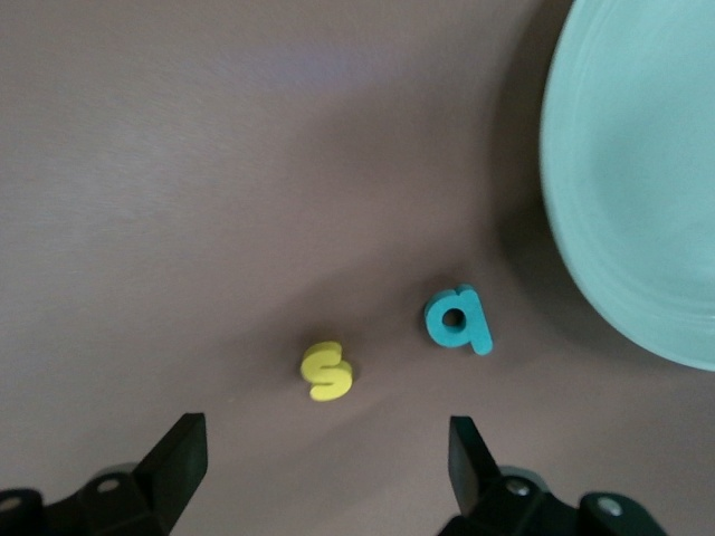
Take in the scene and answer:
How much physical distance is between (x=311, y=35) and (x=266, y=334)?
0.12m

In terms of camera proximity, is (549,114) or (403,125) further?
(403,125)

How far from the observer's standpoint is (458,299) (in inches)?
7.11

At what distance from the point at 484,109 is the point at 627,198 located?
6.9 cm

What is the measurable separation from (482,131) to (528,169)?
0.03 metres

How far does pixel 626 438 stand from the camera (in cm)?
21.4

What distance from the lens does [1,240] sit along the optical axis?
17.5 cm

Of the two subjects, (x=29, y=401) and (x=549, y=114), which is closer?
(x=549, y=114)

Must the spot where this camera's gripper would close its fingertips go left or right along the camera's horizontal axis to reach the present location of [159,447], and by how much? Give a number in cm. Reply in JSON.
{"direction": "left", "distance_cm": 4.8}

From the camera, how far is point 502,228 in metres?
0.18

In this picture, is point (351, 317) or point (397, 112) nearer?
point (397, 112)

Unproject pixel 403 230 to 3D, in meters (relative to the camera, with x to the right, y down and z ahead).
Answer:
(0.018, -0.016, 0.179)

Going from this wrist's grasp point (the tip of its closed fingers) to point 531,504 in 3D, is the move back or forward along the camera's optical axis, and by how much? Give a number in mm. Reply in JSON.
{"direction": "back", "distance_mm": 64}

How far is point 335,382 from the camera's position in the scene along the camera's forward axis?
0.19 metres

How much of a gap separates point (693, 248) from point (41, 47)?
0.874 ft

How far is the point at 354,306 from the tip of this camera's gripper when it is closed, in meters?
0.05

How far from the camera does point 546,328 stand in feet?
0.64

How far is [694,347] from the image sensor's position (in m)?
0.18

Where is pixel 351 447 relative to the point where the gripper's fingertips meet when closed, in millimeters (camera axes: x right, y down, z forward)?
(6, 27, 47)

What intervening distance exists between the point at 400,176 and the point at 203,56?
8.6 centimetres

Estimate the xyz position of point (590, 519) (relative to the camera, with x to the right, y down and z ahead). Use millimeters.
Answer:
(51, 55, 94)

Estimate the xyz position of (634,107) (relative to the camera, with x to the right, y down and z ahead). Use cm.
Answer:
(10.5, -6.2, 16.4)

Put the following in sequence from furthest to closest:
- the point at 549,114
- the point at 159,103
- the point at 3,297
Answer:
the point at 3,297 → the point at 159,103 → the point at 549,114

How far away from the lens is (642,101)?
16.3cm

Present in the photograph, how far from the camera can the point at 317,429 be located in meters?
0.21

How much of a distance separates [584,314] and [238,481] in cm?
18.4

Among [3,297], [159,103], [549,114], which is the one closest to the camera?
[549,114]
